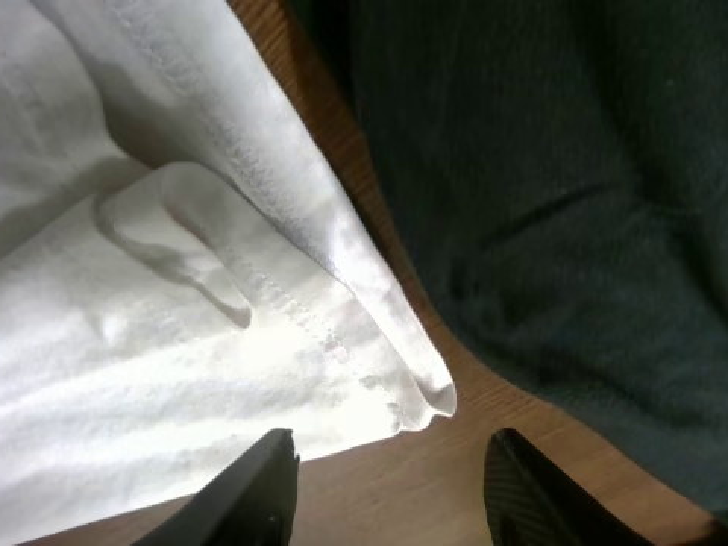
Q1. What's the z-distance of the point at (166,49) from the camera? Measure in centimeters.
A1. 10.6 centimeters.

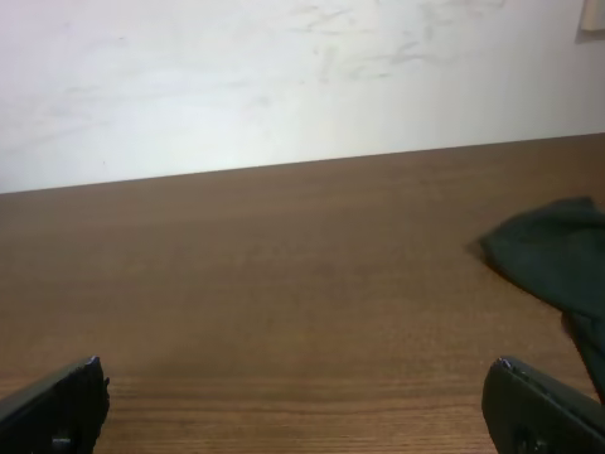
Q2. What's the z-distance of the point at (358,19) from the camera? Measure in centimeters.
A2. 51.8 centimeters.

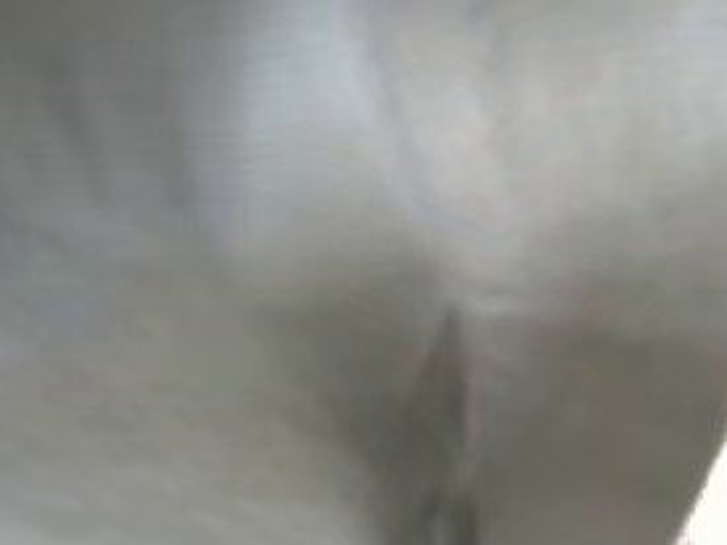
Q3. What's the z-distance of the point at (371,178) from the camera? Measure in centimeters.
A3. 6.9 centimeters.

